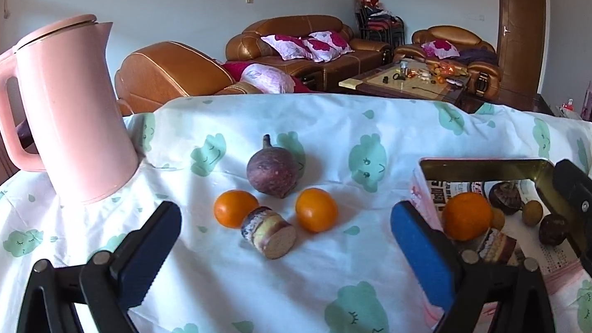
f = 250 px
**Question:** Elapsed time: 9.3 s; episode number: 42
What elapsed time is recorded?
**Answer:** 9.3 s

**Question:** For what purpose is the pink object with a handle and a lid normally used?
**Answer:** Boiling and pouring water

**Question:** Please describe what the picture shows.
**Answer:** A robotic gripper is positioned over a table with a patterned white cloth that holds a pink kettle, several pieces of produce and a rectangular container, with brown sofas in the background.

**Question:** Tell me the width of the purple round fruit at [272, 172] in the real world.
**Answer:** Best guess: 5.1 centimeters.

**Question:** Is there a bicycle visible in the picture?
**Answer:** No, there is no bicycle visible in the picture.

